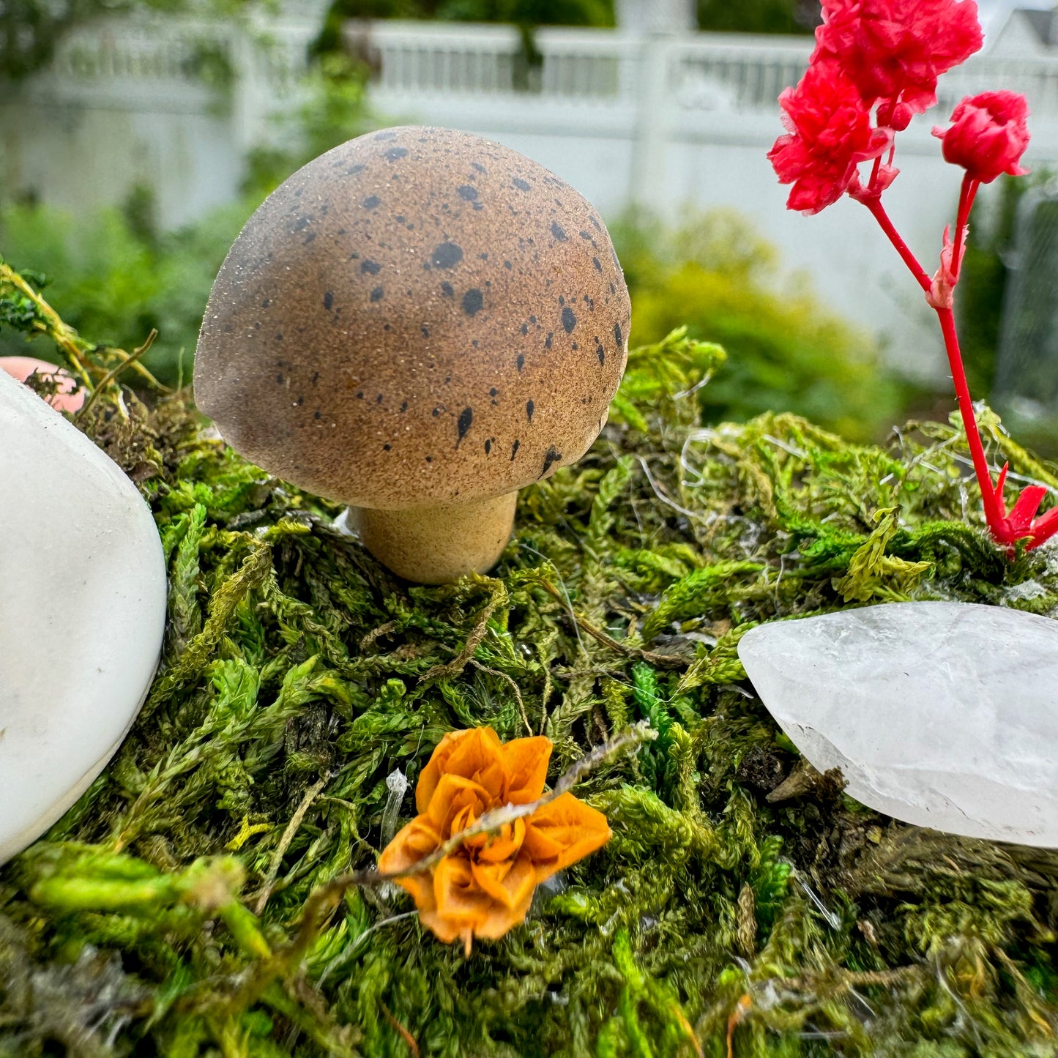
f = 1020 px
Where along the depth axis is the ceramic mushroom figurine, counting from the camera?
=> 0.047 metres
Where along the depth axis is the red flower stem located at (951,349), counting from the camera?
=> 0.057 metres
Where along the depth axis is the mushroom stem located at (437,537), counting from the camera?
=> 0.059 metres
